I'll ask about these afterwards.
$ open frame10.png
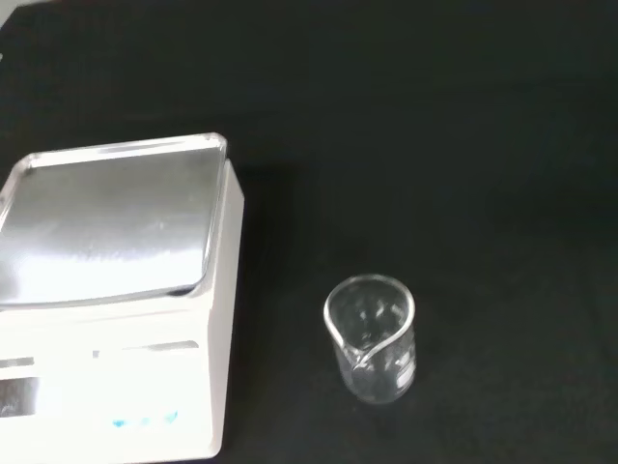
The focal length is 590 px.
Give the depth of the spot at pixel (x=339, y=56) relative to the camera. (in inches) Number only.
26.2

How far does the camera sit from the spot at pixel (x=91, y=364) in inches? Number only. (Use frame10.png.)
15.1

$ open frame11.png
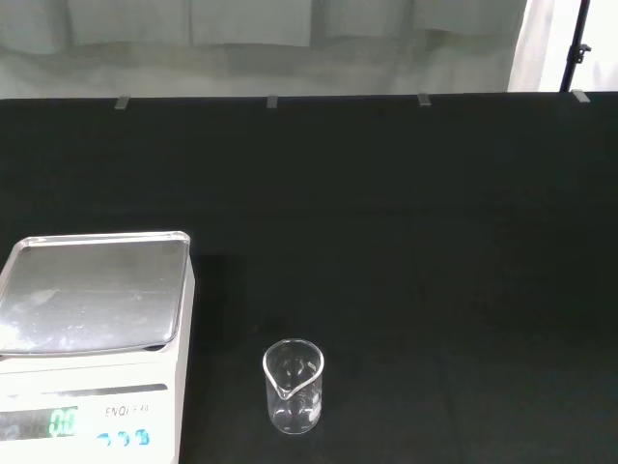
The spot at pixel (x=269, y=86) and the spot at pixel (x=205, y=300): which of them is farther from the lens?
spot at pixel (x=269, y=86)

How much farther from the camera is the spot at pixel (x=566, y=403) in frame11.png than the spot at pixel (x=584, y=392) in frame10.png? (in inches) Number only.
7.9

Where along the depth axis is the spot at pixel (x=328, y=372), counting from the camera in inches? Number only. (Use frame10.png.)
16.1

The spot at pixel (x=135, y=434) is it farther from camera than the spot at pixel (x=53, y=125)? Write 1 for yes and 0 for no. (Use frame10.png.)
0

